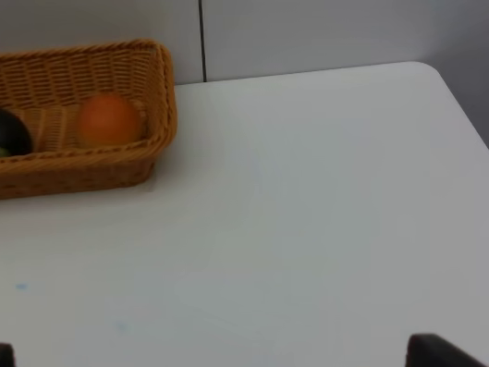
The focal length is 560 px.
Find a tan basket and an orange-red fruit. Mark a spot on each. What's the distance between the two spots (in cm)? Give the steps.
Tan basket: pixel (43, 85), depth: about 62.9 cm
Orange-red fruit: pixel (110, 120), depth: about 54.2 cm
Difference across the image: about 10.3 cm
Depth difference = 62.9 - 54.2 = 8.7 cm
Straight-line distance = sqrt(difference across the image^2 + depth difference^2) = sqrt(10.3^2 + 8.7^2) = 13.5 cm
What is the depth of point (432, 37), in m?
0.653
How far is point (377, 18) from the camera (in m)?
0.631
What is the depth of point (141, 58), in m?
0.625
